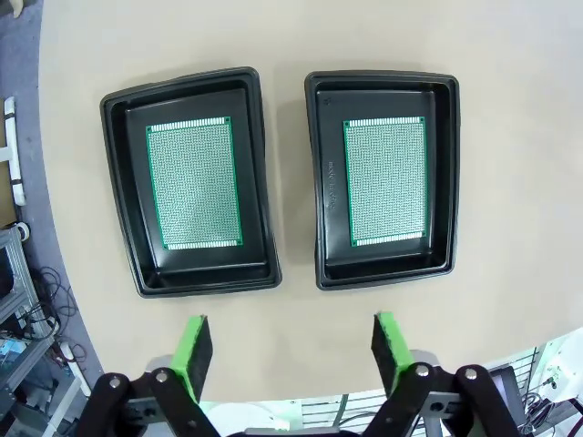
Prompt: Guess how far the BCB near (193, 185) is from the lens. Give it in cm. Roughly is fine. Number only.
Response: 29

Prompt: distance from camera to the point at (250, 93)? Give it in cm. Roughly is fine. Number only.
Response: 24

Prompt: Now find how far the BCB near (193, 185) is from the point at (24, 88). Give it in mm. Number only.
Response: 1382

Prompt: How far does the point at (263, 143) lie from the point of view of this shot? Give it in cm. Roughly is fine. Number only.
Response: 26

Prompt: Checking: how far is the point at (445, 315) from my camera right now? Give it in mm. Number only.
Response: 351

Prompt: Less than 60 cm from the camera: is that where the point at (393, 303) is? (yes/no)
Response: Yes

